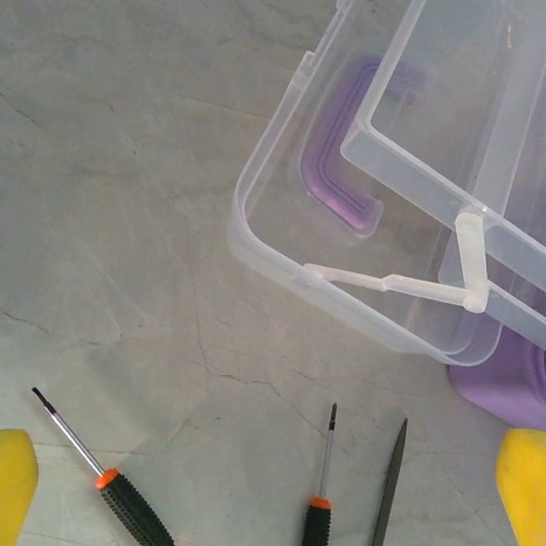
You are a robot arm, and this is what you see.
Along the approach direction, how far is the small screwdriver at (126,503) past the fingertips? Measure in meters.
0.07 m.
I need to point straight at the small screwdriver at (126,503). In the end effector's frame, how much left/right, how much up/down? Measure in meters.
0.06 m to the left, 0.11 m down.
